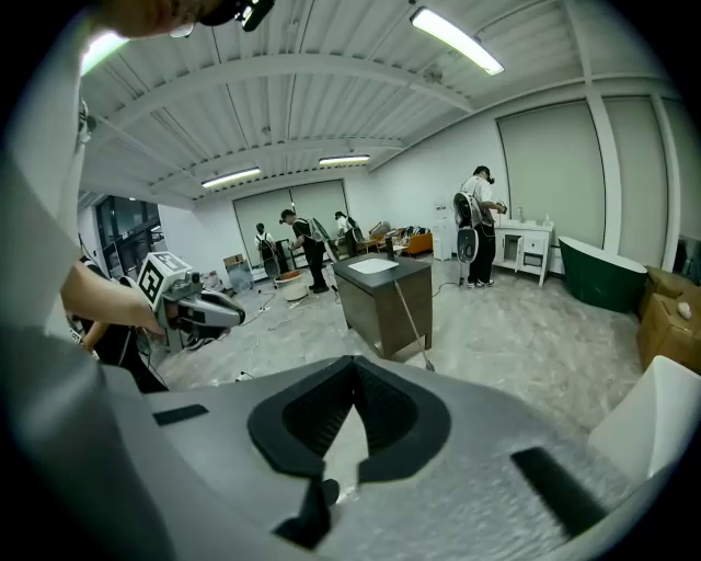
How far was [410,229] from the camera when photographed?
4.030 metres

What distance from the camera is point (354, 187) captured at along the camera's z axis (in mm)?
5132

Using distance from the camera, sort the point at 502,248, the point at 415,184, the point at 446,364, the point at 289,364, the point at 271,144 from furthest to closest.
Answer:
the point at 415,184, the point at 271,144, the point at 502,248, the point at 289,364, the point at 446,364

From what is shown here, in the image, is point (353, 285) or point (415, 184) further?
point (415, 184)

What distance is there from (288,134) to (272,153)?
1.574 feet

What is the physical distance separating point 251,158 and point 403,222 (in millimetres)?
4075

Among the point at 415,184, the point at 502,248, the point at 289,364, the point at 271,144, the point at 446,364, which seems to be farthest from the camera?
the point at 415,184

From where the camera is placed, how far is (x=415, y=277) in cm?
103.1

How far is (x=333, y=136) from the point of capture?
107.71 inches

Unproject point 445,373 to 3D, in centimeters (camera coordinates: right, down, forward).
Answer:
(68.2, 73.0, 103.5)

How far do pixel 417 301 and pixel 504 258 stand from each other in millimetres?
2184

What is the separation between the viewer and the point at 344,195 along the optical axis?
17.102ft

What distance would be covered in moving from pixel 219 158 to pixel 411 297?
3755 millimetres

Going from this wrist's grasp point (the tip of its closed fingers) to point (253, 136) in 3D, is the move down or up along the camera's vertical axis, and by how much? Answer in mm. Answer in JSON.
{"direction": "up", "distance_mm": 2321}

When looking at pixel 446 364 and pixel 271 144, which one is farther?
pixel 271 144

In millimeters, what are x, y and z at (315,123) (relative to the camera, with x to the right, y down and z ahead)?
(-617, -2510, 2151)

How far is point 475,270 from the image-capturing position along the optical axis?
1945 millimetres

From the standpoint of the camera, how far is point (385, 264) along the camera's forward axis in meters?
1.272

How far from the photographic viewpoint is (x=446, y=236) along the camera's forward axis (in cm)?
315.9

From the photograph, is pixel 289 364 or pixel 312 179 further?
pixel 312 179

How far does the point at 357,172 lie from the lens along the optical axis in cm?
502.8

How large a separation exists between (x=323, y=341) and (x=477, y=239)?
206.7cm

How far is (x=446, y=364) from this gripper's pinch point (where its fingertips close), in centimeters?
139.5

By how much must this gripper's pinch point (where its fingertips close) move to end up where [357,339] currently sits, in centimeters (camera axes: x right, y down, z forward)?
(5.2, 61.1, 153.9)

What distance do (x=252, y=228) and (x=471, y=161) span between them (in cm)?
565.3

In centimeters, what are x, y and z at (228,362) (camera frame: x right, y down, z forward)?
(-143.4, 100.5, 151.3)

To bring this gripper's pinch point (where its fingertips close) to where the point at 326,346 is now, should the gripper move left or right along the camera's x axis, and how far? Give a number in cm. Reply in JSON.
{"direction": "left", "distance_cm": 26.2}
